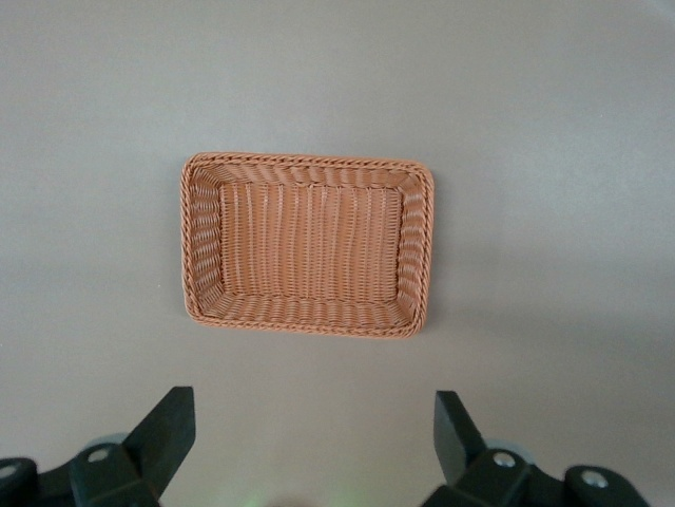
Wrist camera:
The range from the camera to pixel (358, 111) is 58.8 centimetres.
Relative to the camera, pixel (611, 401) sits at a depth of 63.1 centimetres.
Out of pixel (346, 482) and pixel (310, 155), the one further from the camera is pixel (346, 482).
